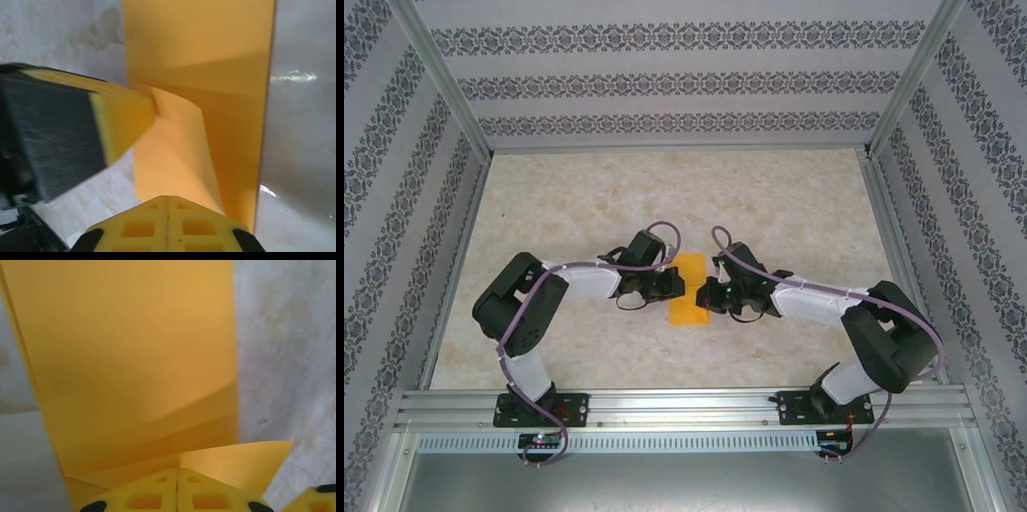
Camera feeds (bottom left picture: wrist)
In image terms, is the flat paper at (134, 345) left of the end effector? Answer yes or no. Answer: Yes.
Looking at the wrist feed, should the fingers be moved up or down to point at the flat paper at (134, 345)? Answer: Up.
